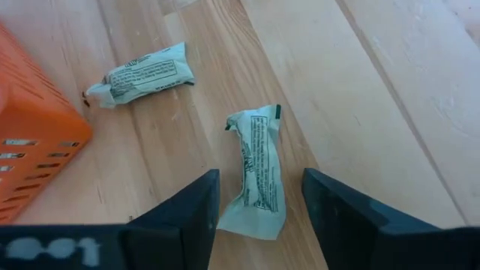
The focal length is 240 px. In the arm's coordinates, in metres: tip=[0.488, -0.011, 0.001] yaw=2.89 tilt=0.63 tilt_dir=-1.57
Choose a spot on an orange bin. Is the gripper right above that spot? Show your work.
Orange bin: pixel (30, 142)
Going straight down, the gripper lands at: (264, 179)
Offset right in the image ≈ -0.088 m
Offset up in the image ≈ 0.013 m
Image right, in the arm's axes = (cos(yaw), sin(yaw)) = (cos(2.89), sin(2.89)) = (-0.969, 0.249)
Image up, in the arm's axes = (-sin(yaw), cos(yaw)) = (-0.249, -0.969)
Move = offset right × image right + offset up × image up = -0.088 × (-0.969, 0.249) + 0.013 × (-0.249, -0.969) = (0.082, -0.035) m
Target = tip + move = (0.488, -0.011) + (0.082, -0.035) = (0.570, -0.046) m
Length of the move = √(0.082² + (-0.035)²) = 0.089 m
Lined up (within 0.02 m)? 0.089 ≥ 0.02, so no
